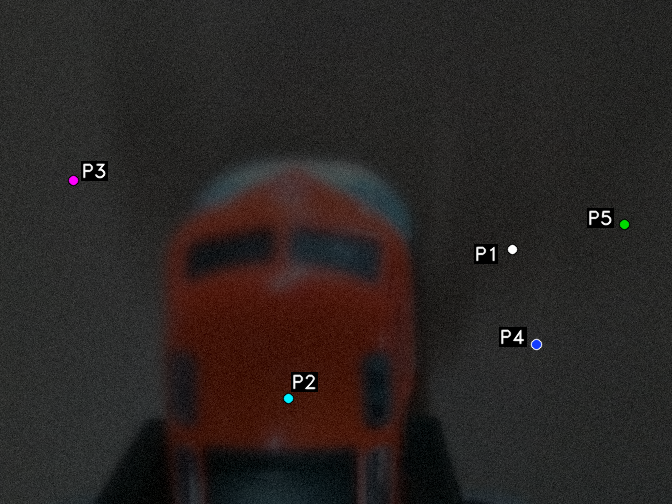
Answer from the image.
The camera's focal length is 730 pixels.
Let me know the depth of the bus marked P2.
13.3cm
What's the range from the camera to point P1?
16.6cm
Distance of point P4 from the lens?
17.3cm
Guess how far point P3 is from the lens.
16.5cm
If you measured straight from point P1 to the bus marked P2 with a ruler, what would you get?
6.5cm
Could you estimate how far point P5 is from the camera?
16.4cm
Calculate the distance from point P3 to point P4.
11.4cm
